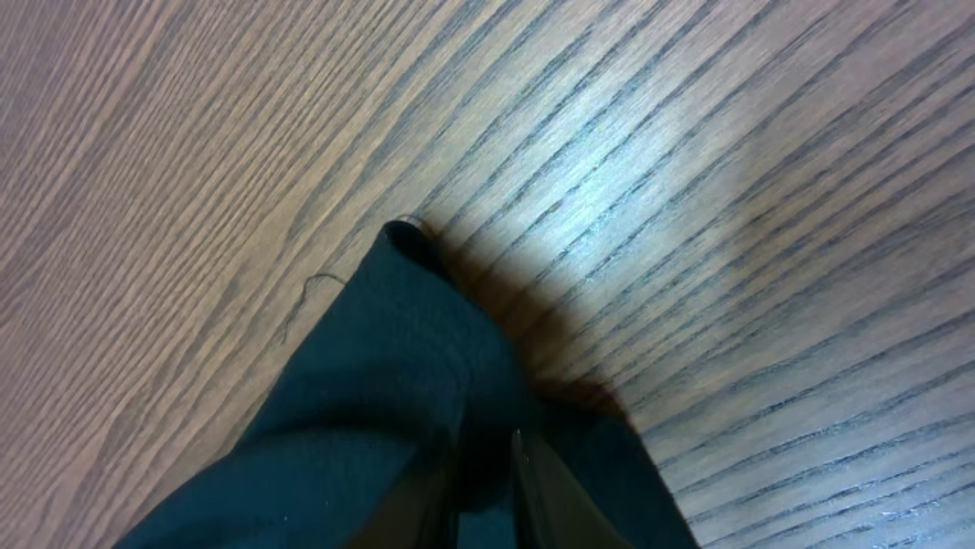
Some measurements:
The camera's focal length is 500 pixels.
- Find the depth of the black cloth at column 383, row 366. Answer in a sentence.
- The black cloth at column 383, row 366 sits about 6.3 in away.
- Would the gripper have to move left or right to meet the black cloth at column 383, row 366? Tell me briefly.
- My answer: left.
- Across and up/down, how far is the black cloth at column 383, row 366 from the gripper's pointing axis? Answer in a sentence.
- It's 1.3 in left and 0.9 in down in the gripper's frame.
